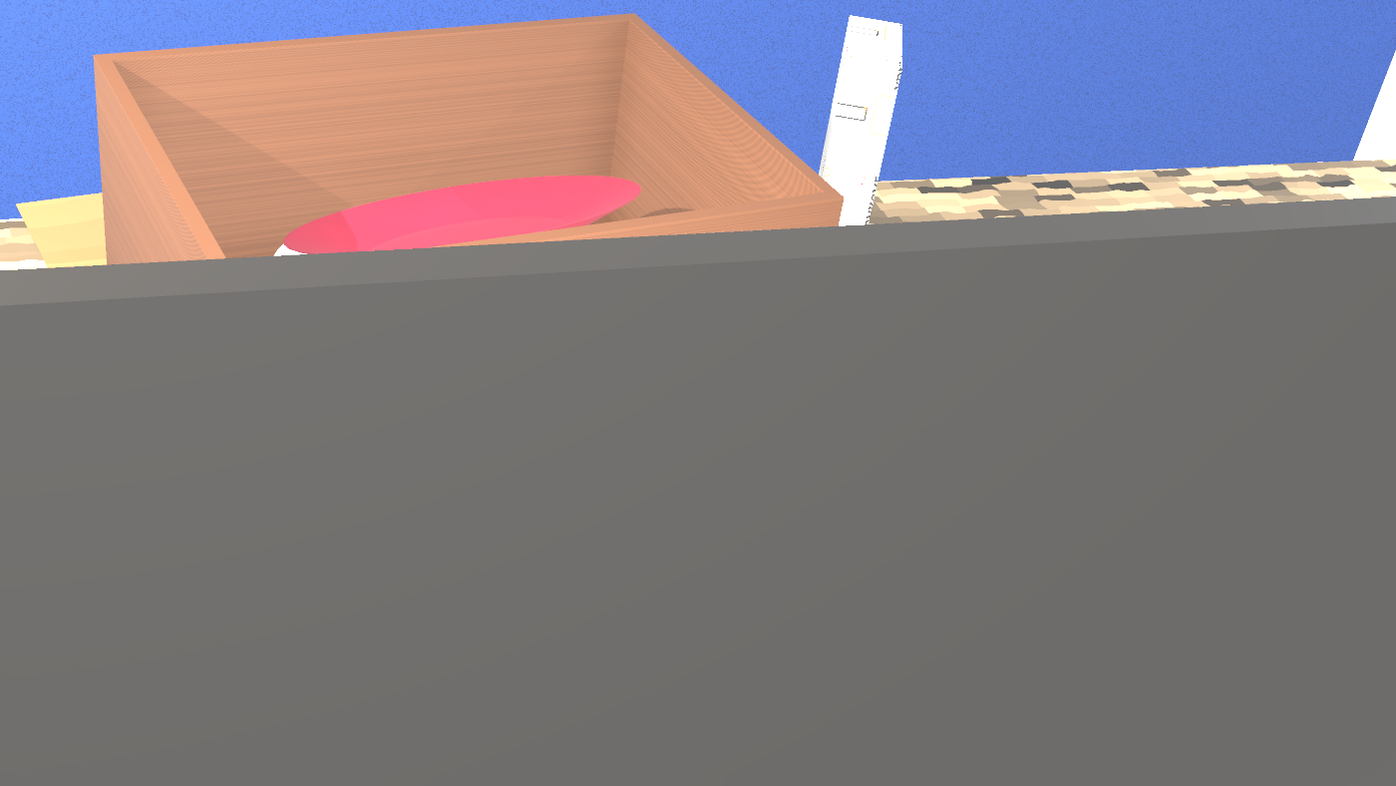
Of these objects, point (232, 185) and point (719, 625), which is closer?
point (719, 625)

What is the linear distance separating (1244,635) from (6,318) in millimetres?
567

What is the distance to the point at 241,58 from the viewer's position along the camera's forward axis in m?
1.168

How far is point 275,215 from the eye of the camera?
4.096ft

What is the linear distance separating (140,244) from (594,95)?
0.382 meters

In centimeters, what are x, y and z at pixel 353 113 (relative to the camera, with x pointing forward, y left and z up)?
(123.2, 24.7, 20.0)

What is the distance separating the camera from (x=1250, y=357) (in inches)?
27.43

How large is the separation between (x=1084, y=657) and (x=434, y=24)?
3.451 ft

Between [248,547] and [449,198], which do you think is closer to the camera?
[248,547]

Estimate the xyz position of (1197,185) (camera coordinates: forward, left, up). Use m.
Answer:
(1.602, -0.465, 0.194)

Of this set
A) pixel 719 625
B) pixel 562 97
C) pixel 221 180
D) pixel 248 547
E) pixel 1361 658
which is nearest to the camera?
pixel 248 547

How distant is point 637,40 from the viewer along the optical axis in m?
1.295

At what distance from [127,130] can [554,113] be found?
0.350 meters

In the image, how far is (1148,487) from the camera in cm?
72.2

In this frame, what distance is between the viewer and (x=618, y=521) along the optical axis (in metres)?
0.632

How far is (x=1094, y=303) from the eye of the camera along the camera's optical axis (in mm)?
650

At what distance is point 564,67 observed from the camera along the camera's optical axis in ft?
4.256
